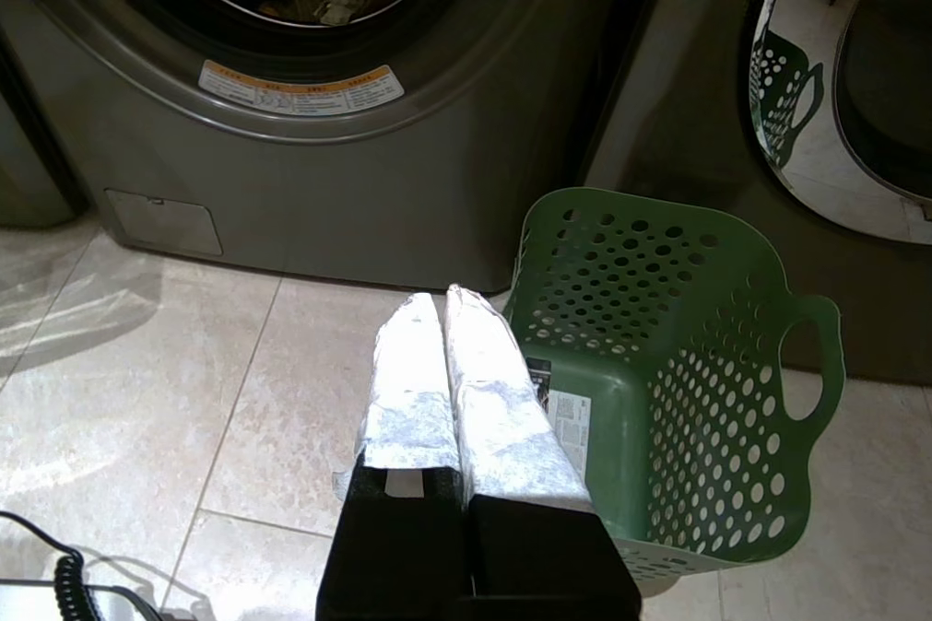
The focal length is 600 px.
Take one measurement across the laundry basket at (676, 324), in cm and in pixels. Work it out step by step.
Actual span ≈ 39.2 cm
Edges: (615, 193), (783, 551)
Apparent span = √((783 − 615)² + (551 − 193)²) = 395 px
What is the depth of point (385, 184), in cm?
77.5
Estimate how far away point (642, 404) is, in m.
0.868
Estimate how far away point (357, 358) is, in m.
0.906
